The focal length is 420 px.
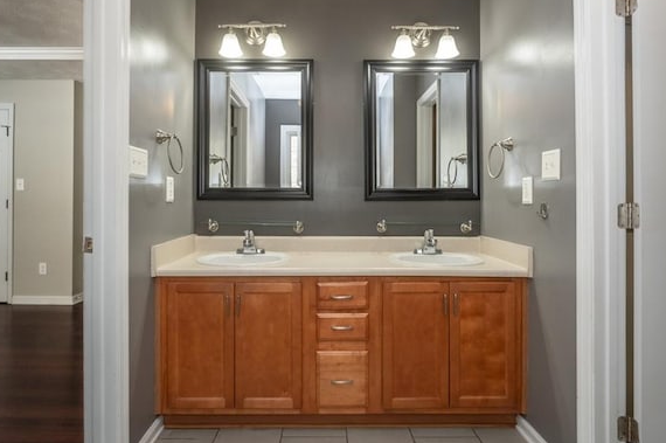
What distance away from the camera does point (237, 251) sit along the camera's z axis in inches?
95.1

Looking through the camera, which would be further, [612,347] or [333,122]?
[333,122]

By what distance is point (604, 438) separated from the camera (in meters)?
1.57

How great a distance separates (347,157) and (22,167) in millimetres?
3663

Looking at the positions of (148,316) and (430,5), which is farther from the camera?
(430,5)

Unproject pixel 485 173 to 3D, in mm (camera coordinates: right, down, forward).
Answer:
(896, -283, 2506)

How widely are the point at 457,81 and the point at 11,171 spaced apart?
4386 mm

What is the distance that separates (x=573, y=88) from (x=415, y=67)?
1100mm

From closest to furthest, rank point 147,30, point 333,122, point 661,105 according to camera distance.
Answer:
point 661,105 < point 147,30 < point 333,122

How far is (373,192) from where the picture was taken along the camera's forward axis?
2.55 meters

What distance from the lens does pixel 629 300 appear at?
153 centimetres

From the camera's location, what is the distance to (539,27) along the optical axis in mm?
1882

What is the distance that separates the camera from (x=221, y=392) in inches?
77.6

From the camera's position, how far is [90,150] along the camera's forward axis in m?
1.53

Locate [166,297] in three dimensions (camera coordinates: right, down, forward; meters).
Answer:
(-0.78, 0.35, 1.95)

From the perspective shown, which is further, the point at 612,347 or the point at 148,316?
the point at 148,316

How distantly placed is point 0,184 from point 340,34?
3939 mm

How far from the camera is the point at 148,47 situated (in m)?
1.84

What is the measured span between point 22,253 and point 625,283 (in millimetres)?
5036

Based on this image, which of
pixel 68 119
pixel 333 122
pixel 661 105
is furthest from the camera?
pixel 68 119

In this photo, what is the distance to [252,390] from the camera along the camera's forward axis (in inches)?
78.0

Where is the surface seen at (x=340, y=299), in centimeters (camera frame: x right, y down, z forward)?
(3, 37, 200)

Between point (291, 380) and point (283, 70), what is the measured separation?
1747 millimetres
